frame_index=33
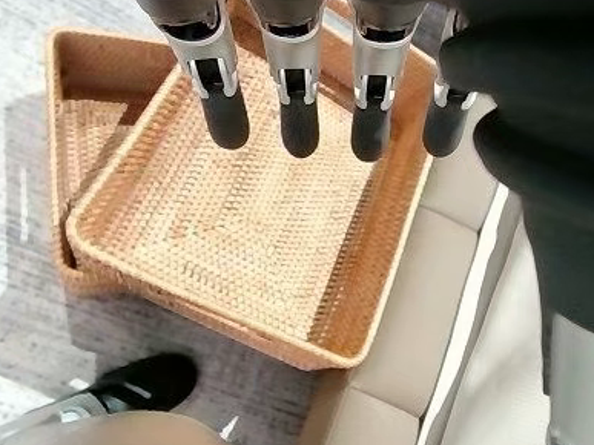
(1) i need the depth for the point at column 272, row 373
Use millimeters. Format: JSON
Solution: {"answer_mm": 660}
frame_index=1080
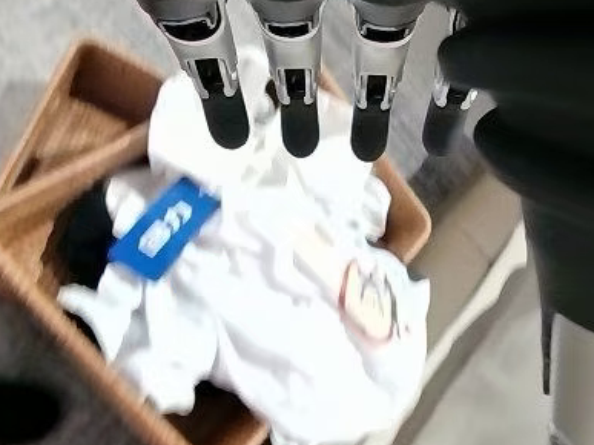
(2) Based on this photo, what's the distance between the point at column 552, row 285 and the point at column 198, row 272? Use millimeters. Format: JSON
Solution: {"answer_mm": 358}
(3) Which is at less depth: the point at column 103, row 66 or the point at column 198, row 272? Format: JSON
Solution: {"answer": "point at column 198, row 272"}
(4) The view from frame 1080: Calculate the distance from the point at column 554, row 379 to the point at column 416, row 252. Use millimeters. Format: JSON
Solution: {"answer_mm": 515}
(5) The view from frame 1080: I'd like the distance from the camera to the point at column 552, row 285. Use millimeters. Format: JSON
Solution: {"answer_mm": 70}
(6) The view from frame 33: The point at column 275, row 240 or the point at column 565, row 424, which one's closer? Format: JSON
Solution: {"answer": "point at column 565, row 424"}
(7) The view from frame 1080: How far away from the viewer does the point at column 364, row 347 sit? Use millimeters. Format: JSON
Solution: {"answer_mm": 400}
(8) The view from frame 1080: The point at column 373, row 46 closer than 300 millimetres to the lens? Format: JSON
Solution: {"answer": true}
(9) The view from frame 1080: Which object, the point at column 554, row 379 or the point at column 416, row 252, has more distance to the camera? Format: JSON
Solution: {"answer": "point at column 416, row 252"}
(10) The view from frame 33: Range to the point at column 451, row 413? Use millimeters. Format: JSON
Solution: {"answer_mm": 432}
